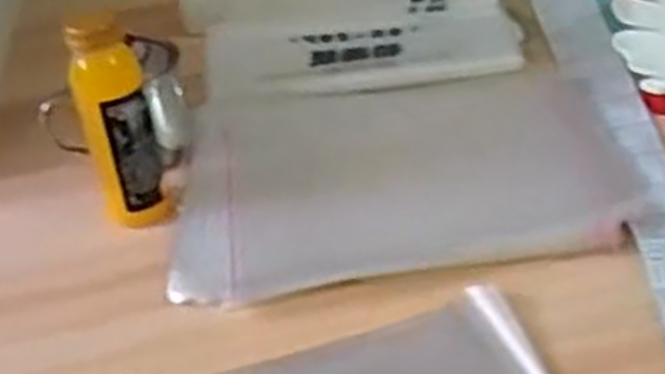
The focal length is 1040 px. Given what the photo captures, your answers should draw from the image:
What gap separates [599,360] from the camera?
674mm

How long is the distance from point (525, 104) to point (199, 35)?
1.112 feet

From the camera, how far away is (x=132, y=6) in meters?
1.031

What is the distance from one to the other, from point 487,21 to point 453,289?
13.61 inches

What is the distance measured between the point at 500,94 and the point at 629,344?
292 millimetres

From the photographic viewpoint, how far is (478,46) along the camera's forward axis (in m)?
0.956

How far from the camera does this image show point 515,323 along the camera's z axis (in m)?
0.700

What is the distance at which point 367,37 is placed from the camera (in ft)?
3.231

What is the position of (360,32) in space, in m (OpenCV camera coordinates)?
(0.028, -0.148, 0.989)

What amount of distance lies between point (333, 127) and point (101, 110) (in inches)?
7.61

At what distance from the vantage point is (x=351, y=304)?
2.404ft

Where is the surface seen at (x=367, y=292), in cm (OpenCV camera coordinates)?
(2.6, 7.5, 73.9)

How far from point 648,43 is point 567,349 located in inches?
13.08

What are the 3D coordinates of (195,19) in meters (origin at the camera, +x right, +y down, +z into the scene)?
(-0.134, -0.166, 1.040)

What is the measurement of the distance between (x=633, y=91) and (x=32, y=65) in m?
0.544

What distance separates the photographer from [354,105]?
0.889 m

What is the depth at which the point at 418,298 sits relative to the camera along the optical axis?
72.6cm

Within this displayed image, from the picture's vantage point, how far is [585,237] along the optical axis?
2.473 ft
